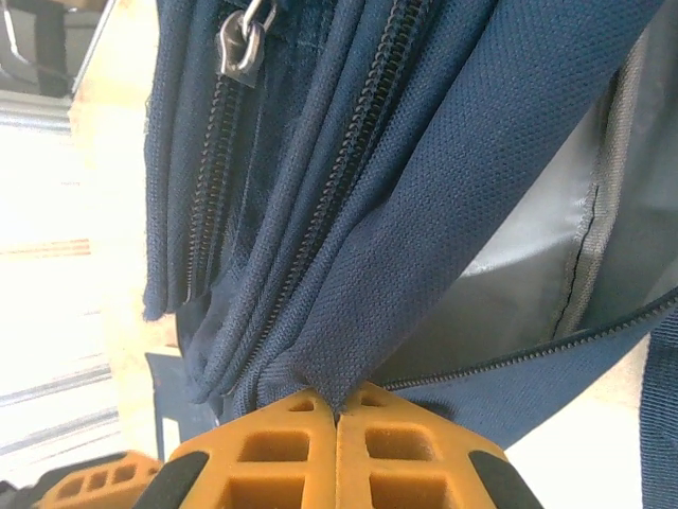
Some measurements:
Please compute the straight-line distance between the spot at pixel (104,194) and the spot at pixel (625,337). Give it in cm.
66.6

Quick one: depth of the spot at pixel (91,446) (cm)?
66.8

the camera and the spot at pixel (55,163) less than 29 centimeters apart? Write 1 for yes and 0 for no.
0

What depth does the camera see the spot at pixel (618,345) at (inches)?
4.1

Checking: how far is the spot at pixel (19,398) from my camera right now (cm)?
62.1

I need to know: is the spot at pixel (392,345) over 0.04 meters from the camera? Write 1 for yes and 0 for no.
1

